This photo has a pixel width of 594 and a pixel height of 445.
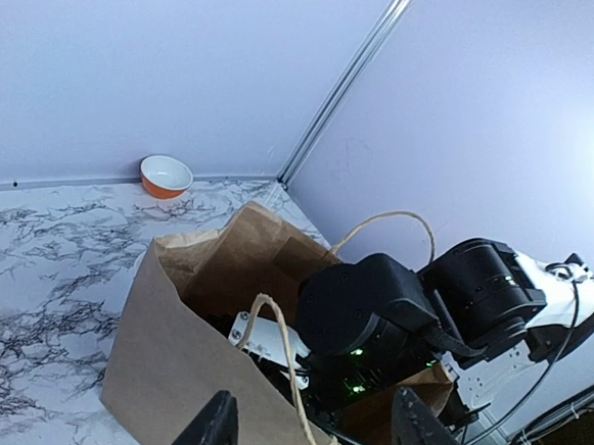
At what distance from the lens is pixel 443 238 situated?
0.775 metres

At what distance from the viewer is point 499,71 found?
63.9 centimetres

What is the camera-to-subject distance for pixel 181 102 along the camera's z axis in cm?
67.0

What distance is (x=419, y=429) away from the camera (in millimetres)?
67

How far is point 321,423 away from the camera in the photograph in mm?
237

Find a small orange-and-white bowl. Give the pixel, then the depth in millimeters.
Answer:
(167,175), 736 millimeters

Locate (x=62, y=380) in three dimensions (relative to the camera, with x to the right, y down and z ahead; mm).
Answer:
(-309, 204, 349)

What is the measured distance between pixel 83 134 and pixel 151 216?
220mm

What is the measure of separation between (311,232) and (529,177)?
22.03 inches

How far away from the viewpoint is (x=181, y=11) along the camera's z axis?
1.697ft

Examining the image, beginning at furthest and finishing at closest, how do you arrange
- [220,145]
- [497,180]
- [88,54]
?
[220,145] → [497,180] → [88,54]

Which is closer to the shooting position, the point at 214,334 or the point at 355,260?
the point at 214,334

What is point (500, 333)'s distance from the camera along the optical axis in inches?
7.61

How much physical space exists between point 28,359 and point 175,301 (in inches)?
13.35

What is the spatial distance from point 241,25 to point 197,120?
0.770ft

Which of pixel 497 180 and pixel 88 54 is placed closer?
pixel 88 54

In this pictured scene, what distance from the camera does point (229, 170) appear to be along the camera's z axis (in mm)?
922

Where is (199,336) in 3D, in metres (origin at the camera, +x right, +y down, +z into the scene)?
(-0.060, 0.069, 0.198)
